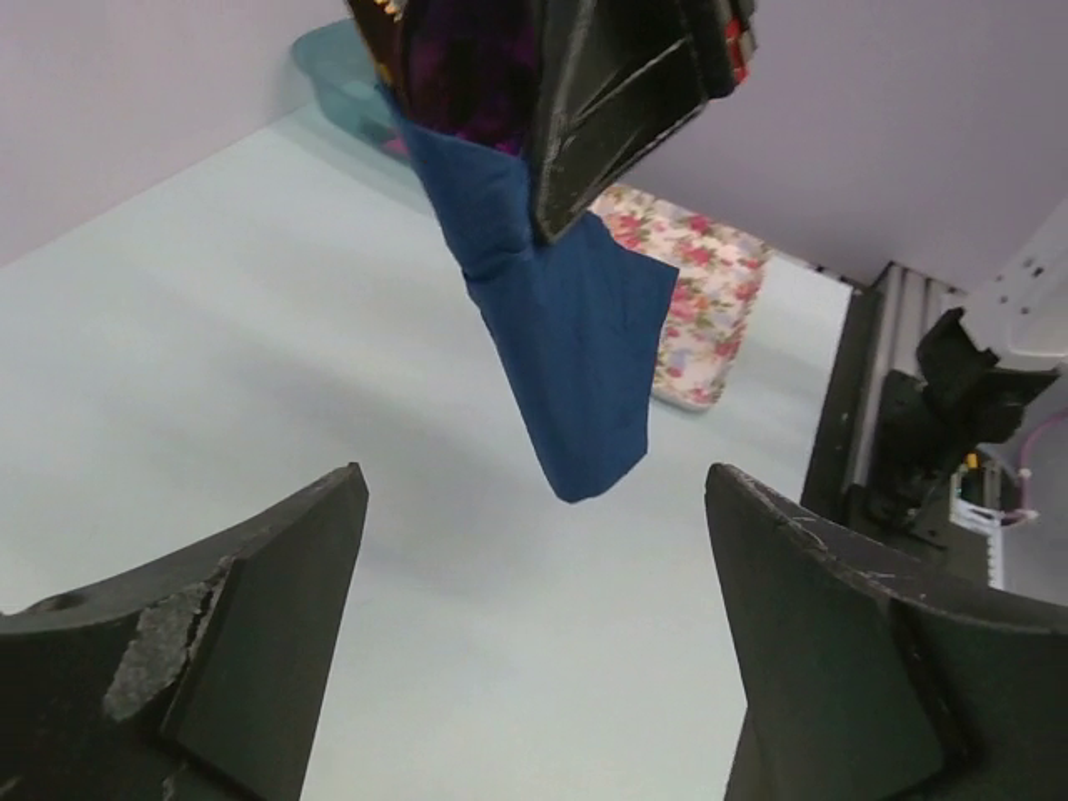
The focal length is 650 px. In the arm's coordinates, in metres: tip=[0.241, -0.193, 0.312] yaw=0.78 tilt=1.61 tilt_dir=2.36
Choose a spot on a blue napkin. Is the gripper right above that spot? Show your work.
Blue napkin: pixel (573, 309)
Going straight down, the gripper lands at: (459, 780)
Offset right in the picture: about 0.019 m
Offset up in the picture: about 0.098 m
Picture right, in the arm's axes = (cos(yaw), sin(yaw)) = (cos(0.78), sin(0.78)) = (0.711, 0.703)
Picture up, in the arm's axes = (-sin(yaw), cos(yaw)) = (-0.703, 0.711)
Move = offset right * picture right + offset up * picture up = 0.019 * (0.711, 0.703) + 0.098 * (-0.703, 0.711) = (-0.055, 0.083) m
Goal = tip + move = (0.241, -0.193) + (-0.055, 0.083) = (0.186, -0.110) m
Distance to move = sqrt((-0.055)^2 + 0.083^2) = 0.100 m
Lined up (within 0.02 m)? 0.100 >= 0.02, so no
